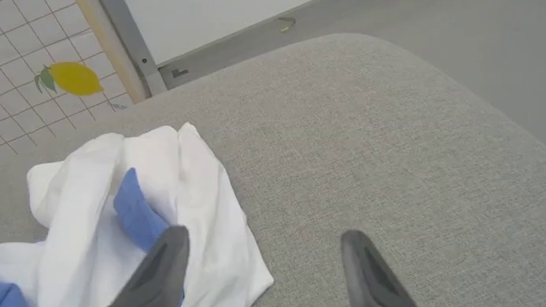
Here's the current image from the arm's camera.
point (307, 10) z distance from camera - 131.2 cm.
farther of point (390, 69) and point (402, 303) - Point (390, 69).
point (66, 238) distance to camera - 18.5 cm.
